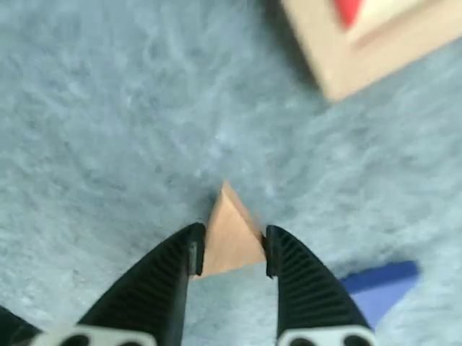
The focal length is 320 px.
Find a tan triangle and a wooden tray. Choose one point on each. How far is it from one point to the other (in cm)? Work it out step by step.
Tan triangle: at (229, 238), depth ≈ 11.2 cm
Wooden tray: at (362, 68), depth ≈ 8.3 cm
Difference across the image ≈ 6.0 cm
Depth difference = 11.2 − 8.3 = 2.9 cm
Total distance = √(difference across the image² + depth difference²) = √(6.0² + 2.9²) = 6.7 cm
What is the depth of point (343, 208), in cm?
11.7
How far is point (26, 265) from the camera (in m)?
0.142
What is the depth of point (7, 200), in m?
0.123
